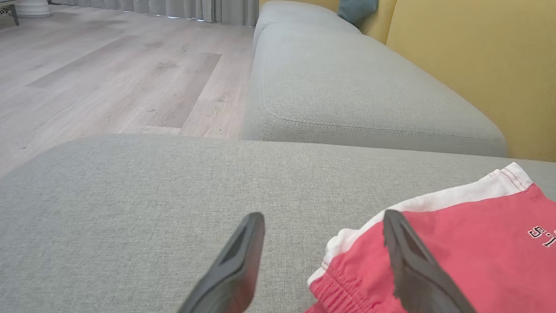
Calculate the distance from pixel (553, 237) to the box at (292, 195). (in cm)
can't see any box
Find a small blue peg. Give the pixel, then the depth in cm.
small blue peg not found
Not the pixel distance, the real one: how far is the yellow backrest at (546, 55) from pixel (301, 190) (cm)?
~65.7 cm
Pixel (407, 12) and pixel (280, 165): which one is nearer to the camera?
pixel (280, 165)
